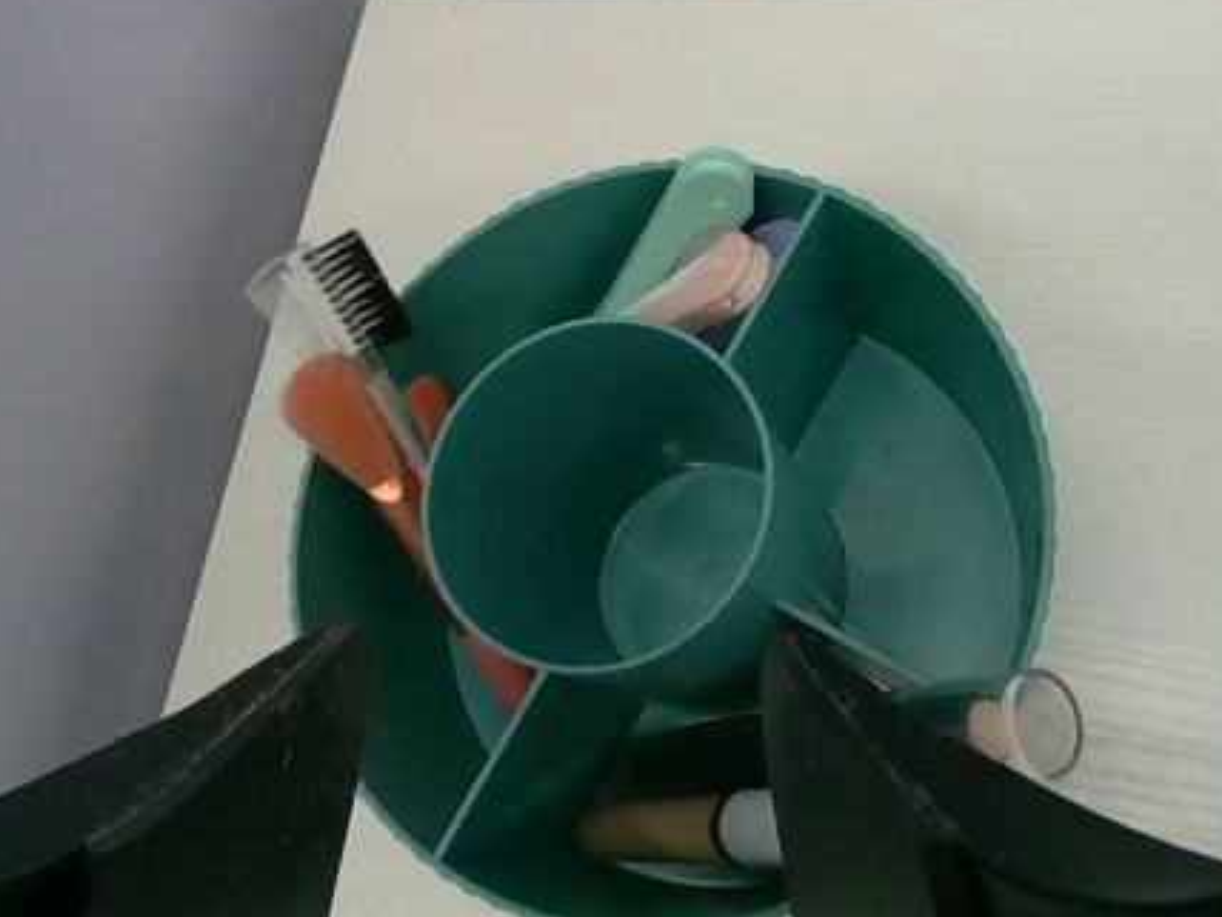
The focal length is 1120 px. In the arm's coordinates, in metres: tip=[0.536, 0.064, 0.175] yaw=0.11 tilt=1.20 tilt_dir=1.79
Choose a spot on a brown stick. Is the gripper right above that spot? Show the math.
Brown stick: pixel (675, 827)
Where the gripper would land: (645, 698)
Offset right in the image ~ -0.003 m
Offset up in the image ~ -0.020 m
Image right, in the arm's axes = (cos(yaw), sin(yaw)) = (cos(0.11), sin(0.11)) = (0.994, 0.110)
Image up, in the arm's axes = (-sin(yaw), cos(yaw)) = (-0.110, 0.994)
Move = offset right * image right + offset up * image up = -0.003 * (0.994, 0.110) + (-0.020) * (-0.110, 0.994) = (-0.001, -0.020) m
Target = tip + move = (0.536, 0.064) + (-0.001, -0.020) = (0.535, 0.044) m
Length of the move = sqrt((-0.001)**2 + (-0.020)**2) = 0.02002 m
Lined up (within 0.02 m)? 0.02002 >= 0.02, so no
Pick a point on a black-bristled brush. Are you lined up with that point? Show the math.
Black-bristled brush: pixel (355, 295)
Where the gripper would land: (645, 698)
Offset right in the image ~ -0.058 m
Offset up in the image ~ 0.082 m
Image right, in the arm's axes = (cos(yaw), sin(yaw)) = (cos(0.11), sin(0.11)) = (0.994, 0.110)
Image up, in the arm's axes = (-sin(yaw), cos(yaw)) = (-0.110, 0.994)
Move = offset right * image right + offset up * image up = -0.058 * (0.994, 0.110) + 0.082 * (-0.110, 0.994) = (-0.067, 0.075) m
Target = tip + move = (0.536, 0.064) + (-0.067, 0.075) = (0.469, 0.139) m
Length of the move = sqrt((-0.067)**2 + 0.075**2) = 0.101 m
Lined up (within 0.02 m)? 0.101 >= 0.02, so no
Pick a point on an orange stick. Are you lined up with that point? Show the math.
Orange stick: pixel (346, 429)
Where the gripper would land: (645, 698)
Offset right in the image ~ -0.061 m
Offset up in the image ~ 0.055 m
Image right, in the arm's axes = (cos(yaw), sin(yaw)) = (cos(0.11), sin(0.11)) = (0.994, 0.110)
Image up, in the arm's axes = (-sin(yaw), cos(yaw)) = (-0.110, 0.994)
Move = offset right * image right + offset up * image up = -0.061 * (0.994, 0.110) + 0.055 * (-0.110, 0.994) = (-0.067, 0.048) m
Target = tip + move = (0.536, 0.064) + (-0.067, 0.048) = (0.469, 0.112) m
Length of the move = sqrt((-0.067)**2 + 0.048**2) = 0.082 m
Lined up (within 0.02 m)? 0.082 >= 0.02, so no
